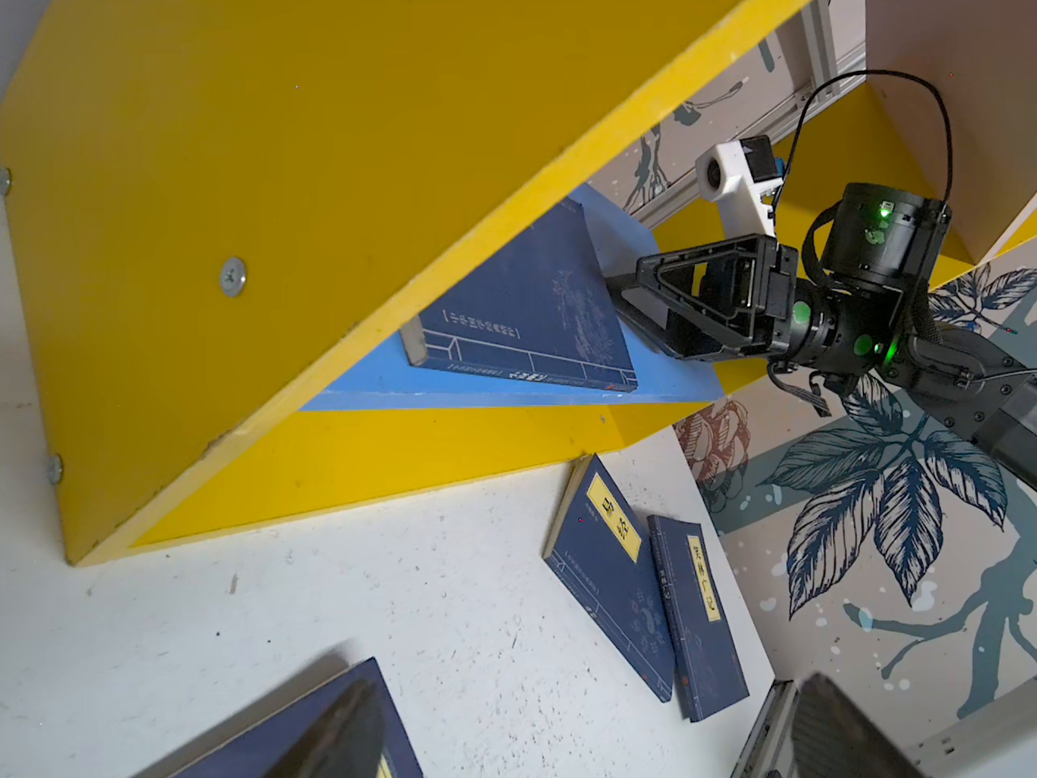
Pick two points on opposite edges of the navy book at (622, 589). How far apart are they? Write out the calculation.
Real size ≈ 19.6 cm
Edges: (564, 496), (674, 673)
Size in pixels = √((674 − 564)² + (673 − 496)²) = 208 px
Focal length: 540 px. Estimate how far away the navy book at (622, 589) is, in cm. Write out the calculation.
Distance = focal length × real size ÷ size in pixels = 540 × 19.6 ÷ 208 = 50.9 cm
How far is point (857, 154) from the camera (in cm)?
52.8
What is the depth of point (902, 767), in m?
0.072
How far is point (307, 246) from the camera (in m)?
0.137
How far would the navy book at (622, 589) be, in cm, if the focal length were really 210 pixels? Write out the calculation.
Distance = focal length × real size ÷ size in pixels = 210 × 19.6 ÷ 208 = 19.8 cm
